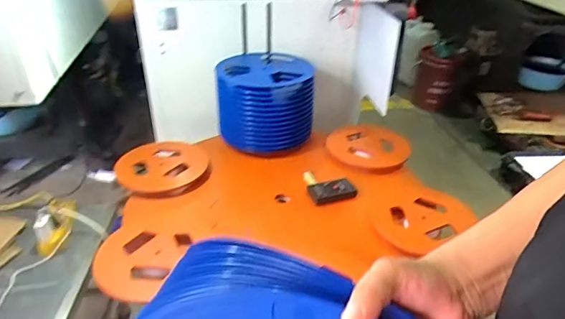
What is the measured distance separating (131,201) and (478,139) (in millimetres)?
2130

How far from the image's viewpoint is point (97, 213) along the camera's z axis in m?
1.260

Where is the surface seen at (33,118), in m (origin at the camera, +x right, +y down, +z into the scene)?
(-1.283, -0.209, 2.212)

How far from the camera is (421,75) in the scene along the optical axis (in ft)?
9.024

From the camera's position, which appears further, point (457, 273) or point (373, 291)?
point (457, 273)

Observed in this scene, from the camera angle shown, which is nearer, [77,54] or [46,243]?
[46,243]

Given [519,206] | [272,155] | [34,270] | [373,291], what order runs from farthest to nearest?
[272,155], [34,270], [519,206], [373,291]

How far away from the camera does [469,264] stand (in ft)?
1.094

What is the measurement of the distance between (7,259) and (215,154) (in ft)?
2.007

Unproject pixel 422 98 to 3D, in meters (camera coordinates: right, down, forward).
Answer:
(0.901, -0.390, 2.760)

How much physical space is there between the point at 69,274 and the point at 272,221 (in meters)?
0.538

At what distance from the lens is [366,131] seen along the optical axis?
1.499 m

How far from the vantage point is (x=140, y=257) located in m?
0.994

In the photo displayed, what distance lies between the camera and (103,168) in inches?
90.89

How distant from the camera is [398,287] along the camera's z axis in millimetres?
304

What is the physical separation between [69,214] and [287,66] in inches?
31.41

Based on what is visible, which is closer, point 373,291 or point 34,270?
point 373,291

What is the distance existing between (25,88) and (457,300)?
1059 millimetres

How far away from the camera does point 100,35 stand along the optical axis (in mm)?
1776

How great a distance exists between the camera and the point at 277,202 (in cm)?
123.3

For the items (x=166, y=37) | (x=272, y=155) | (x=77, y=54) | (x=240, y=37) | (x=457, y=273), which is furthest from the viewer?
(x=77, y=54)

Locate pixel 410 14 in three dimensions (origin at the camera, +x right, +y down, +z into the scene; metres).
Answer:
(0.400, -0.454, 1.341)

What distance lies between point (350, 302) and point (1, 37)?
95.5cm
